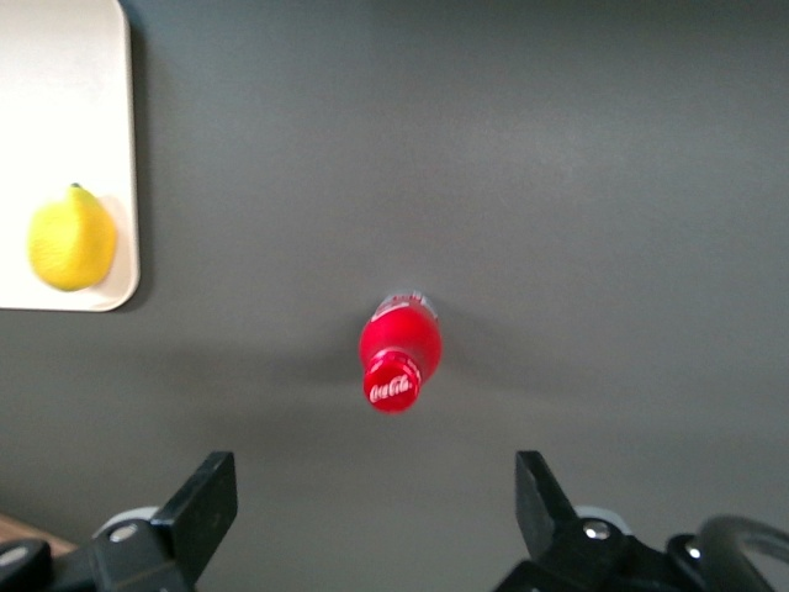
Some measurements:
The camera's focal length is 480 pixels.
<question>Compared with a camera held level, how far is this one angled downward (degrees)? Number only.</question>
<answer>82</answer>
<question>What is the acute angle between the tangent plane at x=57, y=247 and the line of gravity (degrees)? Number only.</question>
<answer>82</answer>
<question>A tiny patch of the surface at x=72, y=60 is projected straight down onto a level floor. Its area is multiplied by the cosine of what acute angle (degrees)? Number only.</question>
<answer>0</answer>
